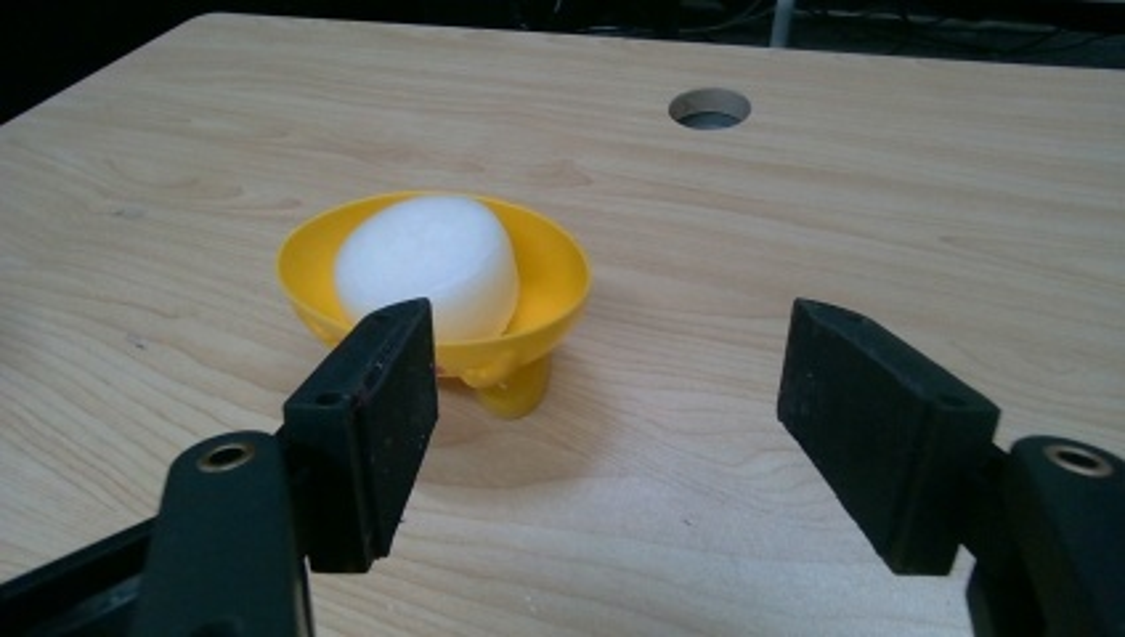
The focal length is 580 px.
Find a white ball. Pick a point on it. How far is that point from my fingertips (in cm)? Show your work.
Where the fingertips would meet: pixel (607, 351), depth ~ 11.2 cm
White ball: pixel (428, 250), depth ~ 20.0 cm
Forward = object depth - fingertip depth = 20.0 - 11.2 = 8.8 cm
Right of the fingertips ~ -5.5 cm
Down from the fingertips ~ -3.0 cm
Distance = sqrt(forward**2 + right**2 + down**2) = sqrt(8.8**2 + (-5.5)**2 + (-3.0)**2) = 10.8 cm
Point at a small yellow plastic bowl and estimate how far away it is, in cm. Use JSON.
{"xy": [502, 364], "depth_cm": 19.2}
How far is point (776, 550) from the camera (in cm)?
18.5
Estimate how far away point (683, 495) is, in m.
0.20
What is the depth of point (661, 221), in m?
0.29
